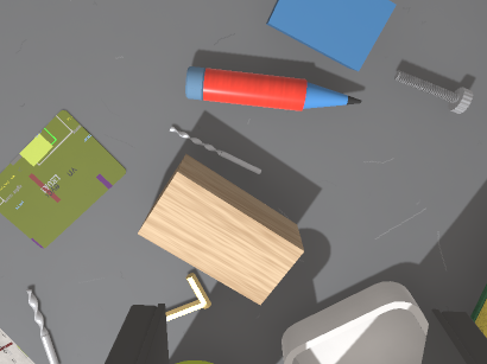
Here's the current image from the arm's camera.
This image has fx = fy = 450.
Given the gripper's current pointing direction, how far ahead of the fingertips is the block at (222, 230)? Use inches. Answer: 6.1 in more.
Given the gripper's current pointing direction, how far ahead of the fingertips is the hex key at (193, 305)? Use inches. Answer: 7.4 in more.
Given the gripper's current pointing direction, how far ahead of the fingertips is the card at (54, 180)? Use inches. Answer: 7.5 in more.
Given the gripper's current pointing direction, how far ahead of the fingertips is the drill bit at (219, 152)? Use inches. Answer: 7.5 in more.
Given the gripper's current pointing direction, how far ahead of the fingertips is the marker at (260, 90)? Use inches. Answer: 6.9 in more.
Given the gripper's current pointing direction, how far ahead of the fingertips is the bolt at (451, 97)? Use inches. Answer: 7.3 in more.
